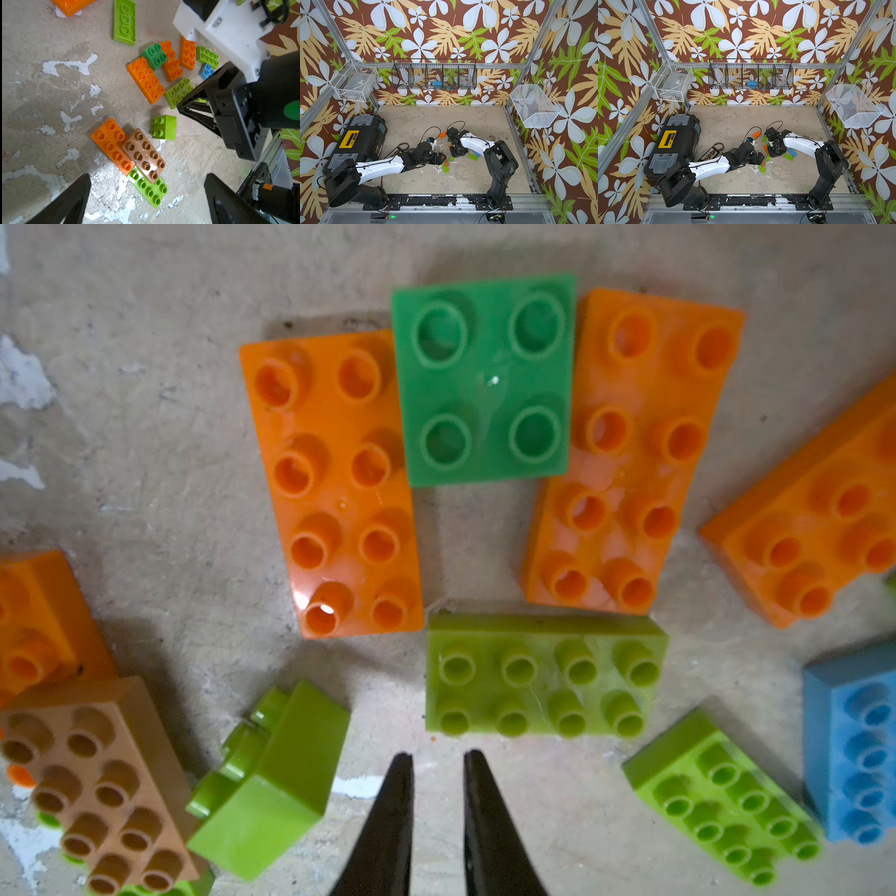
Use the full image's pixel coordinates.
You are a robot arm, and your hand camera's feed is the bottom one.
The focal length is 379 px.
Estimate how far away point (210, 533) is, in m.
0.098
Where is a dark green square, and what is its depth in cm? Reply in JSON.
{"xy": [482, 378], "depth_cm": 6.8}
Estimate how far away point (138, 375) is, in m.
0.085
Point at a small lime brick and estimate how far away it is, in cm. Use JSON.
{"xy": [272, 782], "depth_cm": 8.5}
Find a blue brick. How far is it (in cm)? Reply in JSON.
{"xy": [884, 741], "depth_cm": 11.0}
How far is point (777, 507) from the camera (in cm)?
8.7
